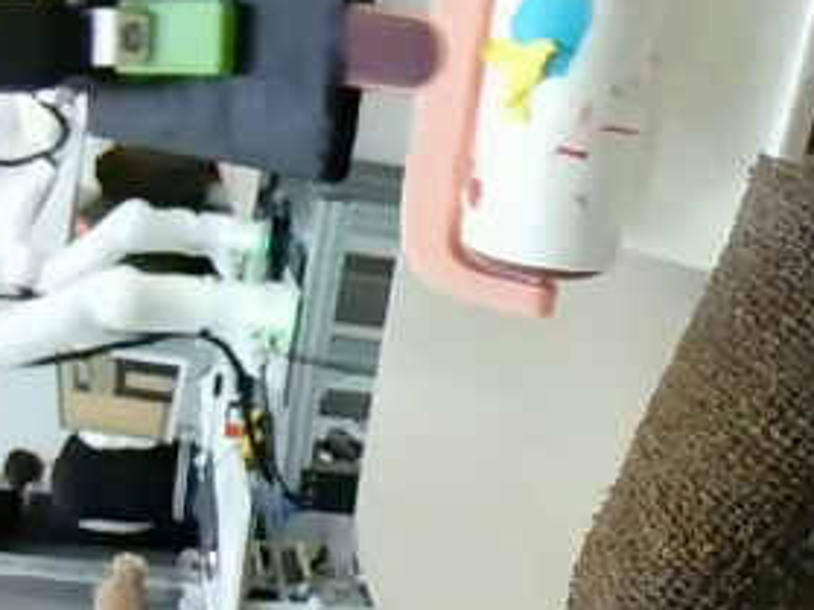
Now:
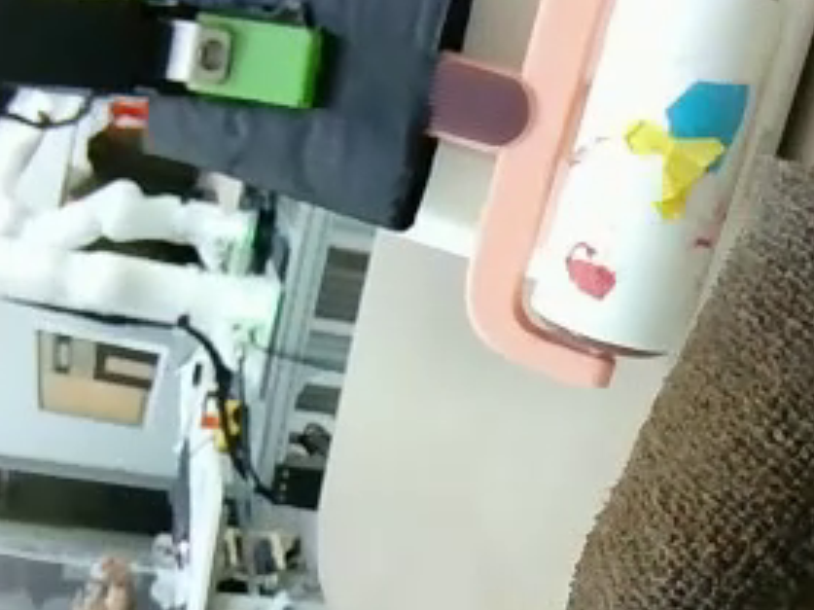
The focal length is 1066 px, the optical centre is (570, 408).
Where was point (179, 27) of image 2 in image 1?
moved
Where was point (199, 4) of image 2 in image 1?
moved
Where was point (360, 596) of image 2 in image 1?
[406, 581]
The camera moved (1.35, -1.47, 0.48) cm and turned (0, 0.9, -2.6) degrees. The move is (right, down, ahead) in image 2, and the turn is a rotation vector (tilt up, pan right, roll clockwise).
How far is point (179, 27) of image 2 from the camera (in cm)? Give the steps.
Same point in image 1: it moved, so can't triangulate
Depth: about 27.8 cm
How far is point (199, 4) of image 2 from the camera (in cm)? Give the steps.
Same point in image 1: it moved, so can't triangulate
Depth: about 28.5 cm
